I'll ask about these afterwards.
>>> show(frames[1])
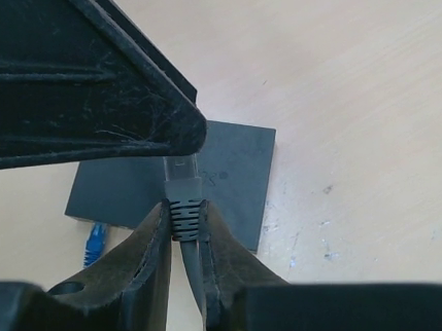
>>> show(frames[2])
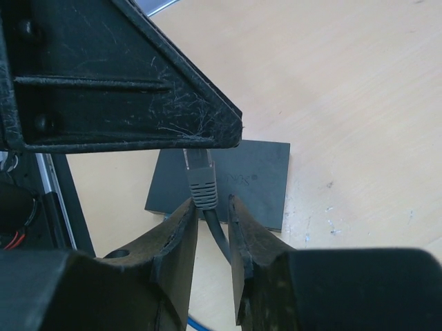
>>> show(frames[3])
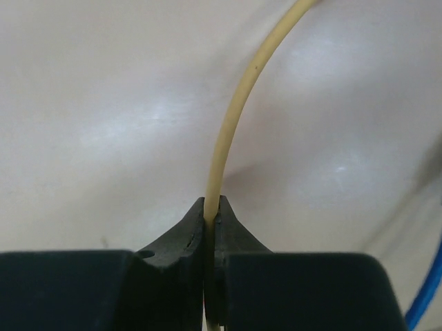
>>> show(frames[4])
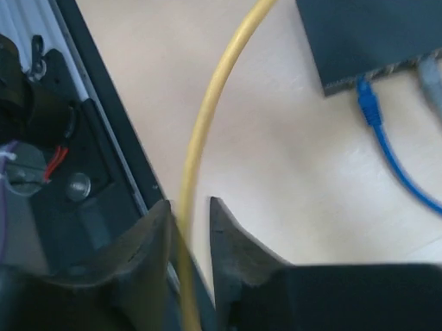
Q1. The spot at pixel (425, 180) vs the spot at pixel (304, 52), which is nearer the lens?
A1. Going with the spot at pixel (425, 180).

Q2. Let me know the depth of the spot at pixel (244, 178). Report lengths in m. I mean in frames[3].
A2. Its depth is about 0.166 metres.

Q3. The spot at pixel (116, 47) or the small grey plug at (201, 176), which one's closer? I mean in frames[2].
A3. The nearer one is the spot at pixel (116, 47).

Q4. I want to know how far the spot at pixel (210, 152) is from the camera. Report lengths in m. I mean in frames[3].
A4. Estimated at 0.164 metres.

